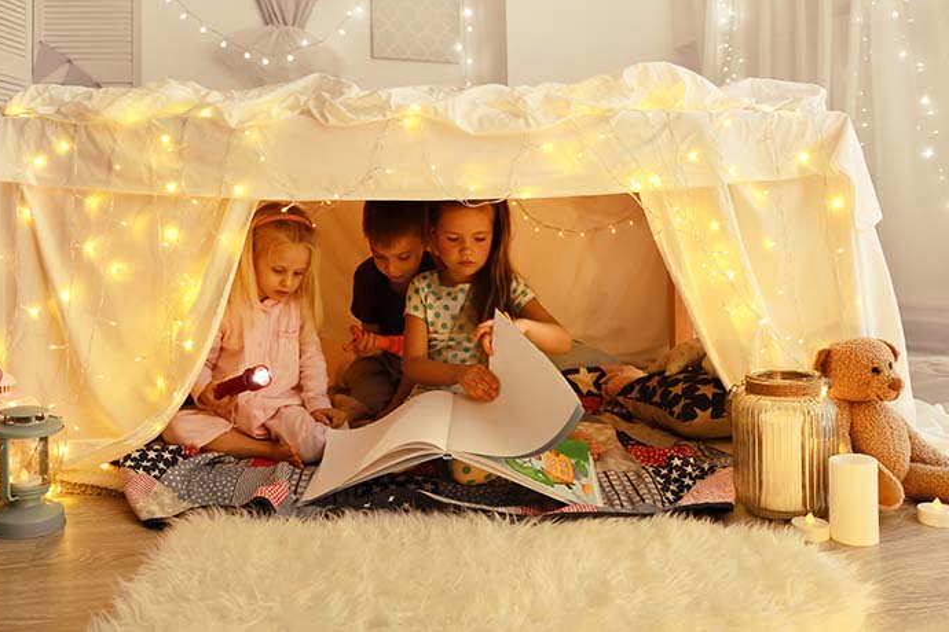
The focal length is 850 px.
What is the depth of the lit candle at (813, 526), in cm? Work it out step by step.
Edges: (790, 521), (830, 538)
True size ~ 6.1 cm
Size in pixels = sqrt((830 - 790)**2 + (538 - 521)**2) = 43 px
Distance = focal length * true size / size in pixels = 850 * 6.1 / 43 = 120.6 cm
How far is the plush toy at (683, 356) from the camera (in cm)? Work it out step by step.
Edges: (644, 370), (714, 368)
True size ~ 15.5 cm
Size in pixels = sqrt((714 - 644)**2 + (370 - 368)**2) = 70 px
Distance = focal length * true size / size in pixels = 850 * 15.5 / 70 = 188.2 cm
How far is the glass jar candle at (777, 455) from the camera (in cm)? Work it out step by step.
Edges: (784, 370), (784, 520)
True size ~ 22.8 cm
Size in pixels = 520 - 370 = 150 px
Distance = focal length * true size / size in pixels = 850 * 22.8 / 150 = 129.2 cm
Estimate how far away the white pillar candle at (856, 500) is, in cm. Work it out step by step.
Edges: (854, 453), (853, 547)
True size ~ 13.3 cm
Size in pixels = sqrt((854 - 853)**2 + (547 - 453)**2) = 94 px
Distance = focal length * true size / size in pixels = 850 * 13.3 / 94 = 120.3 cm
